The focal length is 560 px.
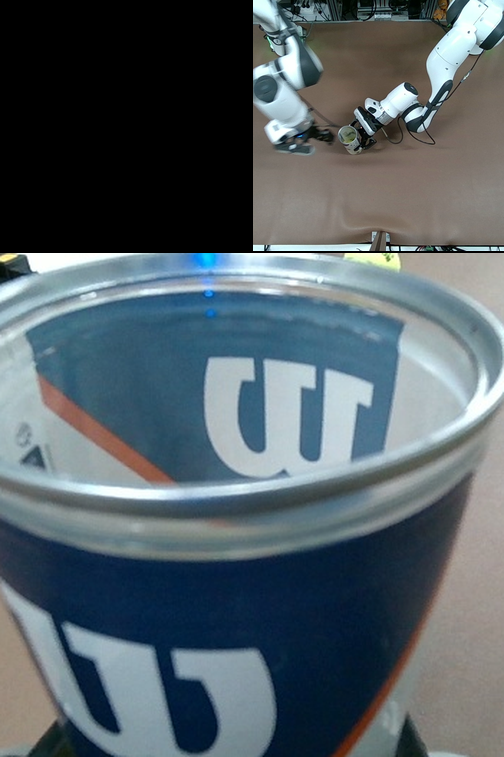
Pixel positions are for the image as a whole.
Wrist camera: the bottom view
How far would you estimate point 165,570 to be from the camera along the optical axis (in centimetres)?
7.2

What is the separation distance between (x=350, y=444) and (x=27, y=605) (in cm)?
8.4

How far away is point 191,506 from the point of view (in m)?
0.067

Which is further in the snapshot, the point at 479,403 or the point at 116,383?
the point at 116,383

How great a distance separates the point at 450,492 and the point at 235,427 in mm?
76

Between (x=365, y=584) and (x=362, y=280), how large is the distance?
7.4 centimetres

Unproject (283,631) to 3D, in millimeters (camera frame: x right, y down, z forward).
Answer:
(5, 18, 79)

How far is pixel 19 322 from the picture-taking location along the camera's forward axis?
114mm

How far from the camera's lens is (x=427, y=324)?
0.374 ft

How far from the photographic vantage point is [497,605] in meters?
0.305

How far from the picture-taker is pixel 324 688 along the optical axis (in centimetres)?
8.8

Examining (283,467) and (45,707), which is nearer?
(283,467)

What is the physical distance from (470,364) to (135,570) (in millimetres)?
72

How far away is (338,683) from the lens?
8.8 cm

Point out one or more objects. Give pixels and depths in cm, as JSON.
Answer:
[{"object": "blue-and-white ball can", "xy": [228, 605], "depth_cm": 7.5}]

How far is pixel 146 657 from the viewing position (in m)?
0.081

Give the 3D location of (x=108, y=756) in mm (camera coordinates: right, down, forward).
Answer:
(-26, 45, 99)

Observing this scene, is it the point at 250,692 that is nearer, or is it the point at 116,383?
the point at 250,692
